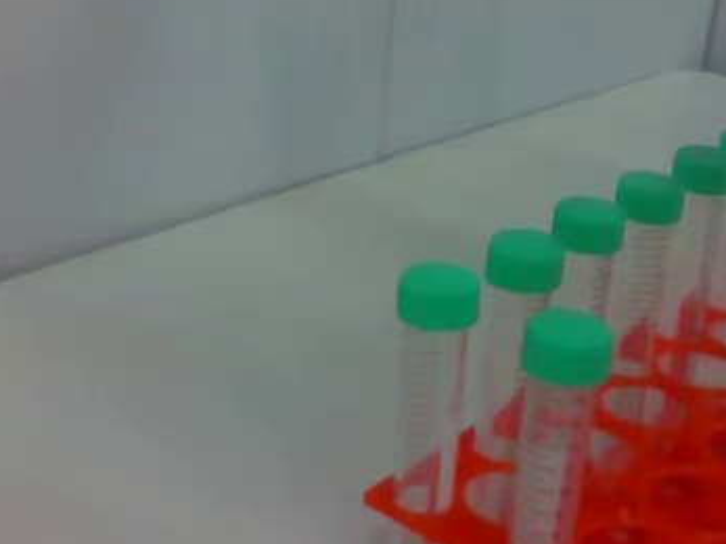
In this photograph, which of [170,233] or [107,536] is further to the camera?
[170,233]

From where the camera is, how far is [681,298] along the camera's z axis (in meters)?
0.436

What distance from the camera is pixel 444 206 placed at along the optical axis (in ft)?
2.281

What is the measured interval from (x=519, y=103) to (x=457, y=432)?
1.773 ft

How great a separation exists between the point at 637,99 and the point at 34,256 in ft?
1.614

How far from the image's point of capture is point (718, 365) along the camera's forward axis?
433mm

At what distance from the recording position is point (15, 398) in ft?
1.591

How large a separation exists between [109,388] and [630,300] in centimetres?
20.7

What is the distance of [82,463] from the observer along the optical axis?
17.66 inches

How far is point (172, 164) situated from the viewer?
631mm

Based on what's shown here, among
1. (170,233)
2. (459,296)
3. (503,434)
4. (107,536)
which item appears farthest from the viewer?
(170,233)

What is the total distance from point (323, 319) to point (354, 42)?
202 millimetres

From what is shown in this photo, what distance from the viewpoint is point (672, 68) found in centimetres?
98.8

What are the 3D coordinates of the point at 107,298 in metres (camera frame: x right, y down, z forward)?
(-0.113, 0.012, 0.566)

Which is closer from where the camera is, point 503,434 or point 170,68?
point 503,434

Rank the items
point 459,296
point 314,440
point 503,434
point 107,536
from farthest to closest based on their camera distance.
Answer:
point 314,440 > point 107,536 > point 503,434 > point 459,296

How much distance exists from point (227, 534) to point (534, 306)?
139 mm

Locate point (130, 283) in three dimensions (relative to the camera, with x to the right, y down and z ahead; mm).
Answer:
(-105, 5, 580)

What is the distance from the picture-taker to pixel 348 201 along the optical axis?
691 millimetres

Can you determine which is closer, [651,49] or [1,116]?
[1,116]

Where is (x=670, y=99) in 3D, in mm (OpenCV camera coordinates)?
(223, -125, 922)

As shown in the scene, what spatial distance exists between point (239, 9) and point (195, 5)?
3.0cm

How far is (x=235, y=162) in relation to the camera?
66.3 centimetres
